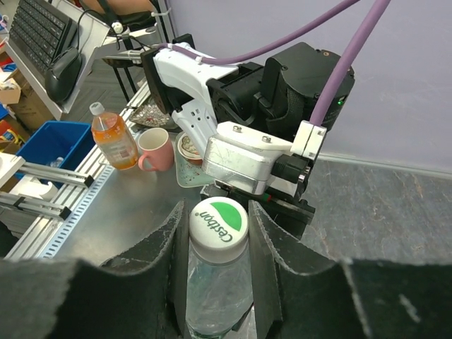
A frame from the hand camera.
- If the white Cestbon cap @ (219,219) drifted to the left in the image and the bottle @ (111,135) didn't move, would the two get closer horizontally?
a. no b. yes
- b. yes
- In top-left-origin pixel coordinates, would checking whether the y of the white Cestbon cap @ (219,219) is below the y of the bottle @ (111,135) numerically return true?
a. no b. yes
- a. no
- If the gripper drifted off the bottle @ (111,135) and ended up over the white Cestbon cap @ (219,219), which way did it drift, right or left?
a. left b. right
- b. right
- Suppose a lens blur is added that grows stronger with distance from the camera. Which of the white Cestbon cap @ (219,219) or the bottle @ (111,135) would be more blurred?
a. the white Cestbon cap b. the bottle
- b. the bottle
